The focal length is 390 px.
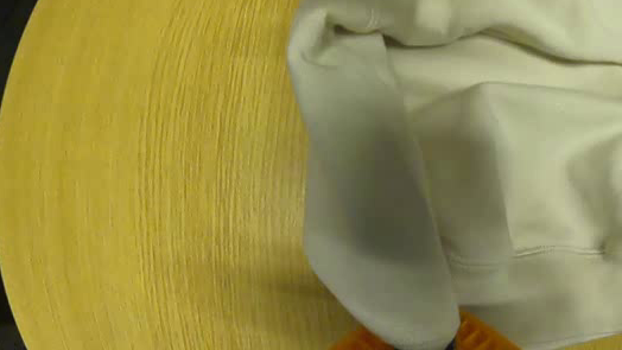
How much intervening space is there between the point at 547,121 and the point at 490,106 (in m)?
0.029

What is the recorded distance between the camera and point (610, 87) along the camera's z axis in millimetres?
139

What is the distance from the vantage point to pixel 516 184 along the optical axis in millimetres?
147

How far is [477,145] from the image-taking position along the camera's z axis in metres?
0.146

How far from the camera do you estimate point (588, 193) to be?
14.1cm

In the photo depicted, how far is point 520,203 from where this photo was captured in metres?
0.147

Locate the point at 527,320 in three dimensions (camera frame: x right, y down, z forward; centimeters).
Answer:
(9.2, 7.8, 14.0)

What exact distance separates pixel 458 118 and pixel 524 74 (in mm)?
44

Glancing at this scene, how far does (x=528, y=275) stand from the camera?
0.475ft

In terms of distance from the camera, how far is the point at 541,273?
0.471 feet

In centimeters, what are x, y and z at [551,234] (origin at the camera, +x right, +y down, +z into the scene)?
(10.6, 3.3, 14.5)

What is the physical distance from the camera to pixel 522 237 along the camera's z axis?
0.481 feet

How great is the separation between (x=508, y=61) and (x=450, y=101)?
39 mm

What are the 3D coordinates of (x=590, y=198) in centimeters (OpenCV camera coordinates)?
(12.7, 1.4, 14.1)

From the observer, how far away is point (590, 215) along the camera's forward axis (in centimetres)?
14.1

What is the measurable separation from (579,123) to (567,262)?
7.6 centimetres
